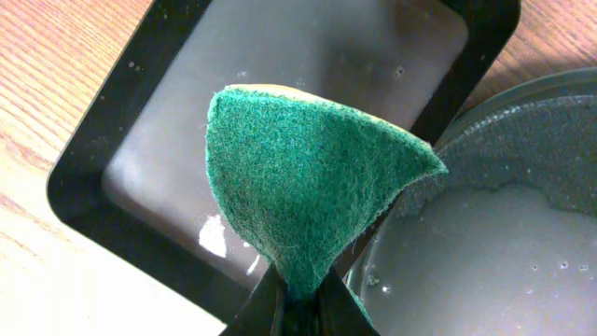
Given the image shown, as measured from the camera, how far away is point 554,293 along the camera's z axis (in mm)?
228

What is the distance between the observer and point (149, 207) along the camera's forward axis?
224 mm

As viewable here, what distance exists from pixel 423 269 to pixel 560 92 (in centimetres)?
15.9

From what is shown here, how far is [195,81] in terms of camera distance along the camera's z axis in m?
0.217

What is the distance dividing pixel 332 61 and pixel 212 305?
18.6cm

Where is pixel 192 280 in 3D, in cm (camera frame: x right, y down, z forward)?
(-7.4, 7.7, 20.7)

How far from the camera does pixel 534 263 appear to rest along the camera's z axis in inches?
8.90

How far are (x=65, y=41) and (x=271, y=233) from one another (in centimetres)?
23.8

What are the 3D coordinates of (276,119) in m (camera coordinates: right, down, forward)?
(-0.006, -0.012, 0.073)

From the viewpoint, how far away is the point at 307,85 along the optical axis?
0.217 metres

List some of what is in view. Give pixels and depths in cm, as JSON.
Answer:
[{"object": "green sponge", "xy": [312, 190], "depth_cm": 7.3}]

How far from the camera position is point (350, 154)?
0.241 ft

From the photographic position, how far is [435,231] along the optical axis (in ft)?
0.733

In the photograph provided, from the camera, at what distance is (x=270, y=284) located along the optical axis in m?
0.075

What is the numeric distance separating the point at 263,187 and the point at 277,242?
1.4cm
